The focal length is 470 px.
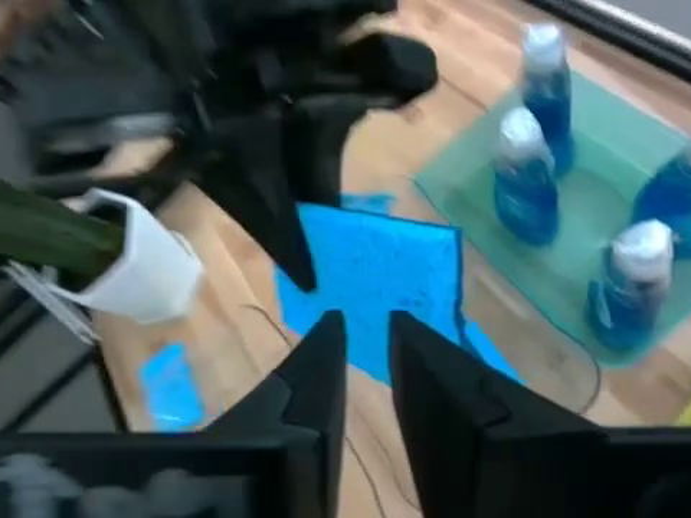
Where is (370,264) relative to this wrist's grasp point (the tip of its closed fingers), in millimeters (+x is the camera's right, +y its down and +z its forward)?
(1, -16, 56)

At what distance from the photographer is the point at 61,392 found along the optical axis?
6.005 feet

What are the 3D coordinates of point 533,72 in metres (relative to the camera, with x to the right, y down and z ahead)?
(0.152, -0.151, 0.381)

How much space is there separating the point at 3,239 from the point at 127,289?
0.435 ft

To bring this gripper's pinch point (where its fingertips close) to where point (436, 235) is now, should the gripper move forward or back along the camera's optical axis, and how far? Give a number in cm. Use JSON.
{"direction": "forward", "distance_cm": 3.4}

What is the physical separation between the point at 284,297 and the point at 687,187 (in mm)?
293

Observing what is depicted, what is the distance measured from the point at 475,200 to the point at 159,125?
0.401m

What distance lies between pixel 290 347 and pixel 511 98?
357mm

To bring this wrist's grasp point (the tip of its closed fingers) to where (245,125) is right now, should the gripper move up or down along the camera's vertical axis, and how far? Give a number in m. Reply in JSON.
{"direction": "up", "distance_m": 0.067}

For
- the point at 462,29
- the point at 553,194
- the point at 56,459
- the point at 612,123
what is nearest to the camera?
the point at 56,459

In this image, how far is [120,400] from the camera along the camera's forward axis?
0.604 meters

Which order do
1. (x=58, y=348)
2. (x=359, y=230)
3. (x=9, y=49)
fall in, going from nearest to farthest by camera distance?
1. (x=359, y=230)
2. (x=9, y=49)
3. (x=58, y=348)

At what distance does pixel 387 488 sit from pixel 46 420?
1.879 meters

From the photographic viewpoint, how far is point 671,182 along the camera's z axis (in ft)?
1.094

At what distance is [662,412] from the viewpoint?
1.261ft

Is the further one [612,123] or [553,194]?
[612,123]

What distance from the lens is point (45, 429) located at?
5.867 ft

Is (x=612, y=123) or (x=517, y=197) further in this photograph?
(x=612, y=123)

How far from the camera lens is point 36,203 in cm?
45.2

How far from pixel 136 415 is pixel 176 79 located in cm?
52.9

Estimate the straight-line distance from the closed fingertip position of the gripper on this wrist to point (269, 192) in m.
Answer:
0.097

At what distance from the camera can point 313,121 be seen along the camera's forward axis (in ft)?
0.662

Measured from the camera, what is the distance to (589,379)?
0.413 metres

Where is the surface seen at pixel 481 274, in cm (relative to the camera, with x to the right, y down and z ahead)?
(13.9, 1.5, 48.3)

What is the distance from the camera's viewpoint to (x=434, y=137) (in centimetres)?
56.5

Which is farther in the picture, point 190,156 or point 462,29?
point 462,29

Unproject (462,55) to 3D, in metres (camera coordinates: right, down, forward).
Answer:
(0.148, -0.258, 0.592)
